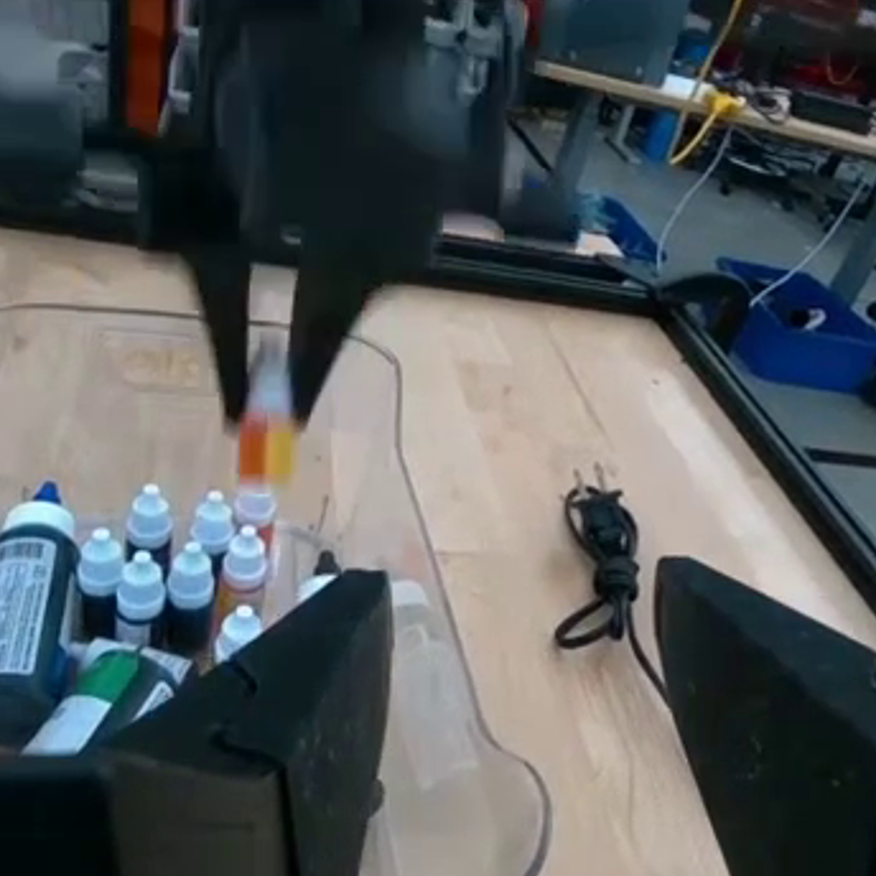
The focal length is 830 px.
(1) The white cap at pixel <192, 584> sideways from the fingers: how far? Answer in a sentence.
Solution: That's 11cm left.
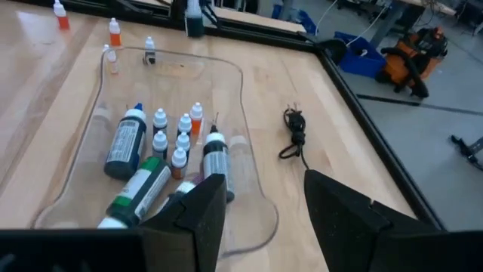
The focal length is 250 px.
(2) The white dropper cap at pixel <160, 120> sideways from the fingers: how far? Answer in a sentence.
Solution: That's 12cm left.
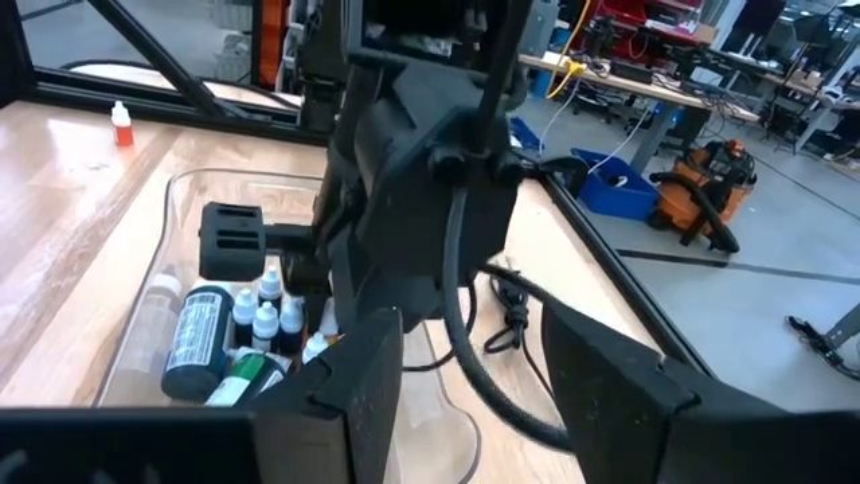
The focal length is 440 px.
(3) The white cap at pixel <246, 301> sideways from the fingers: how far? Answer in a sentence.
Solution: That's 14cm left.
